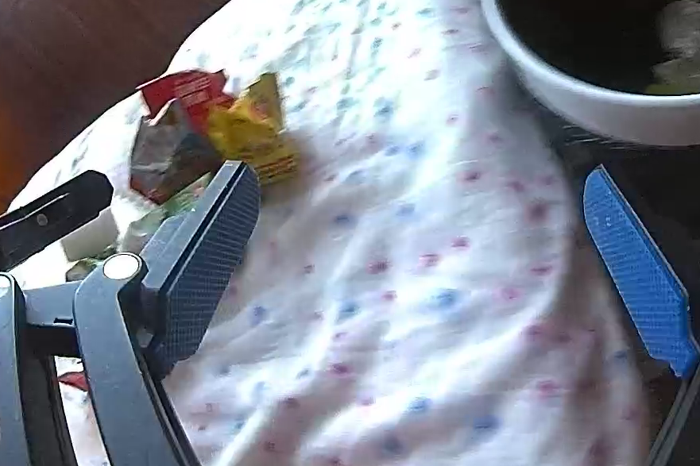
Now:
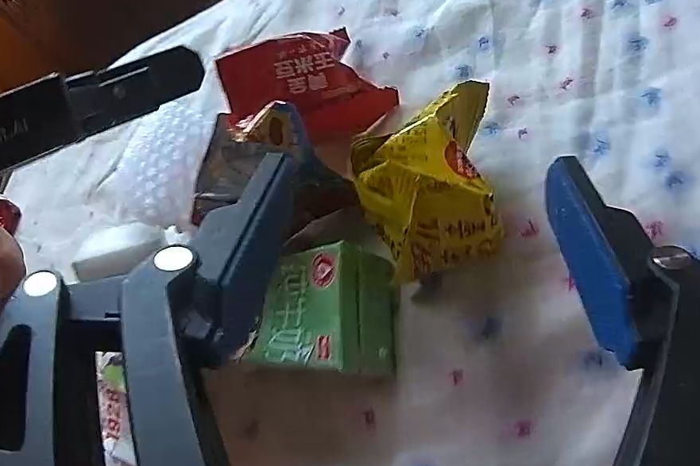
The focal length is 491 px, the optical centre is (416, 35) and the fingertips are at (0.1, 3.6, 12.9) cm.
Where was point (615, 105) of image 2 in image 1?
[362, 79]
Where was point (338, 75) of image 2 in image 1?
[214, 91]
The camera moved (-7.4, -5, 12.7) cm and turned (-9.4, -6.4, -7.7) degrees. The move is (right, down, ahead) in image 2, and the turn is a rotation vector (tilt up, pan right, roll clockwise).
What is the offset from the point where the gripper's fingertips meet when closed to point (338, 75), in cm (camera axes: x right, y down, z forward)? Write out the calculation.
In image 1: (214, 91)
Lens distortion: small
Corrected for the turn = (214, 91) rotated by (9.4, 6.4, 7.7) degrees = (276, -13)
Disparity in y = -13 - 75 = -88 px
Pixels from centre = -13 - 35 = -48 px
Depth = (focal length * move down - pixels from centre * move ahead) / disparity = (491 * (-5) - (-48) * 12.7) / (-88) = (-2455 - (-609.6)) / (-88) = -1845.4 / (-88) = 21.0 cm
Right of the camera = (x - centre x) * depth / focal length = (338 - 416) * 21.0 / 491 = -3.3 cm
Down from the camera = (y - centre y) * depth / focal length = (75 - 35) * 21.0 / 491 = 1.7 cm
From the fingertips = (right, down, depth) - fingertips = (-3.3, 1.7, 21.0) - (0.1, 3.6, 12.9) = (-3.4, -1.9, 8.1) cm
Between the fingers? no
